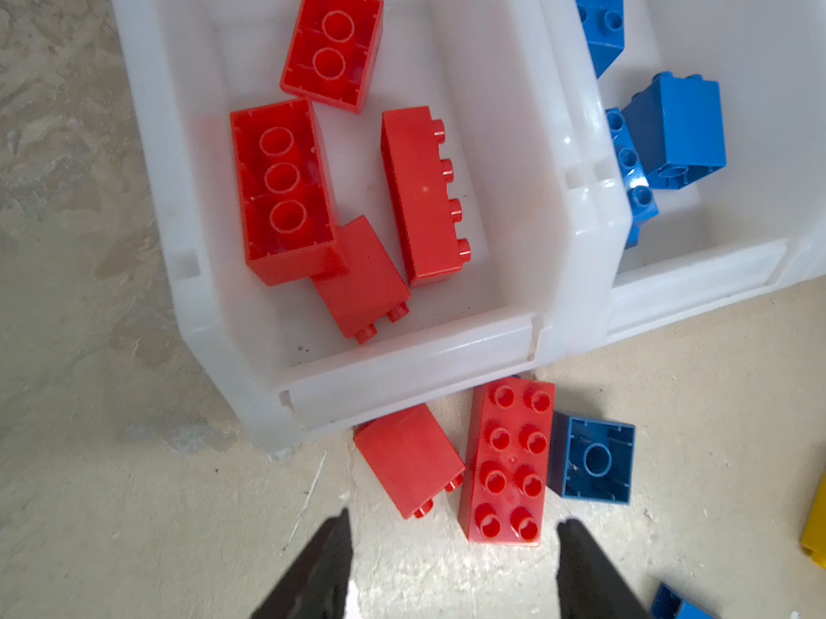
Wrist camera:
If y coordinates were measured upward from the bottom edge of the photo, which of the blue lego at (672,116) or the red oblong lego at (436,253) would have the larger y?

The blue lego

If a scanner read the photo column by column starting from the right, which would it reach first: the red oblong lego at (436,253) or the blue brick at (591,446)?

The blue brick

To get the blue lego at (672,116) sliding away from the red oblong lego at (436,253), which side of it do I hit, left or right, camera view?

Left

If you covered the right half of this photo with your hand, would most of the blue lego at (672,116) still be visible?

No

